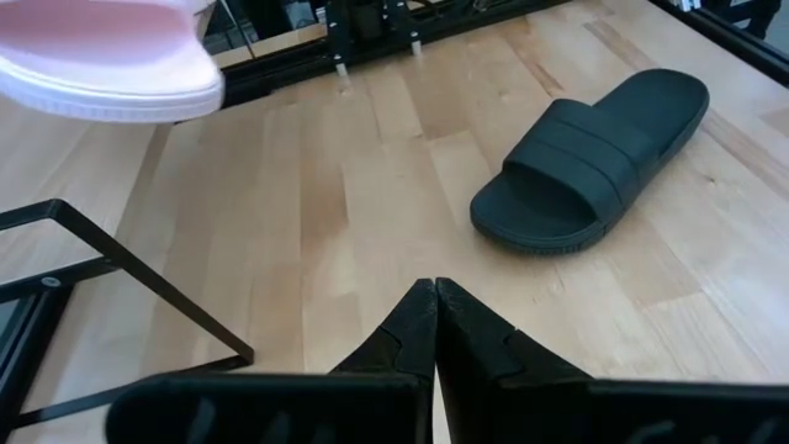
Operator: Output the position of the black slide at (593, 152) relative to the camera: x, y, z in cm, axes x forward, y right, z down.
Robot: (28.5, 14.0, -5.3)
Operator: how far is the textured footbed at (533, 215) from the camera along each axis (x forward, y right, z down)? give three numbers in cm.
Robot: (30.3, 10.3, -0.8)
